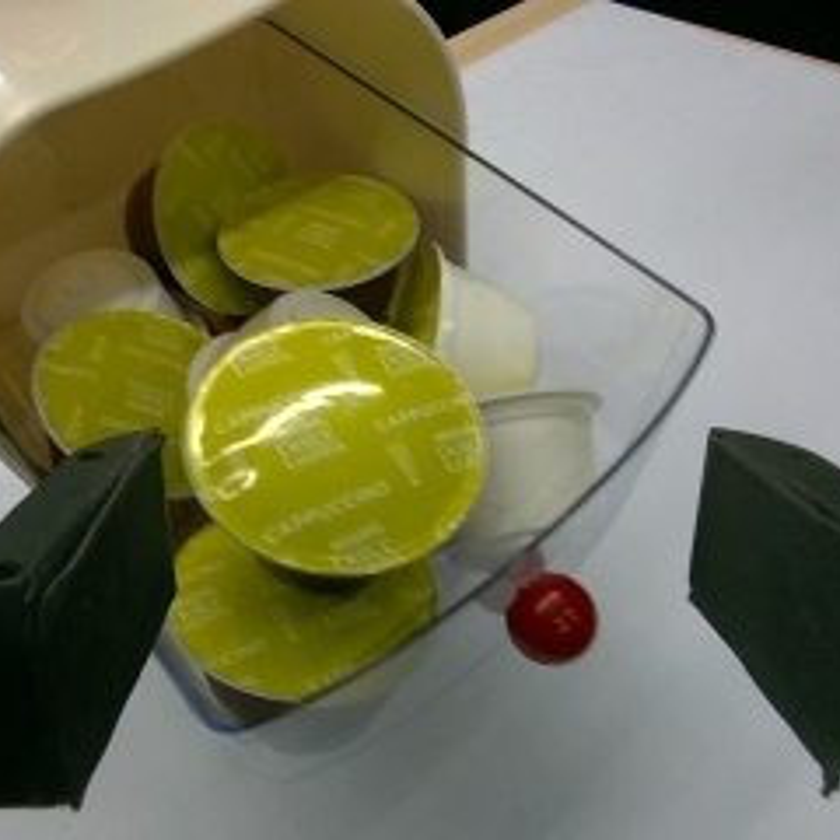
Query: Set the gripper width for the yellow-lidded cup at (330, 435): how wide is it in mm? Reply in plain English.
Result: I'd say 51 millimetres.
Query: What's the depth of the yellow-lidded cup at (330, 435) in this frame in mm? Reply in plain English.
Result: It's roughly 126 millimetres from the lens.
